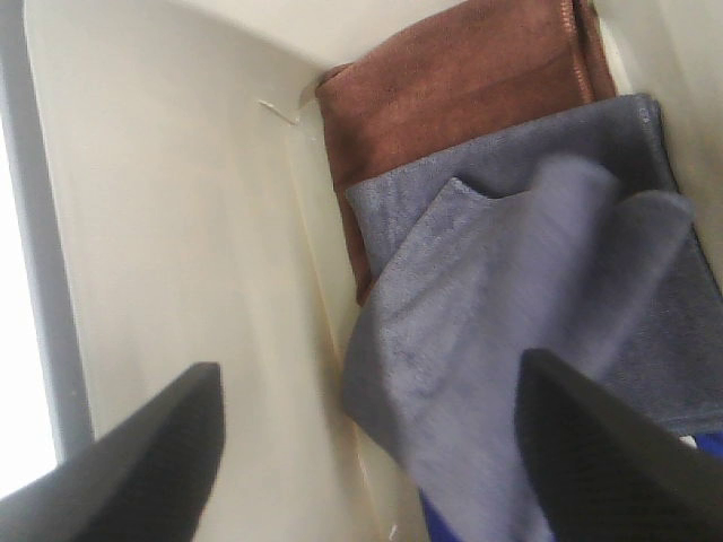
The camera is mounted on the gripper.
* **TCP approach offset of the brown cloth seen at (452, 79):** 24.9 centimeters
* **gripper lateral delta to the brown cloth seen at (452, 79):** 5.9 centimeters to the right
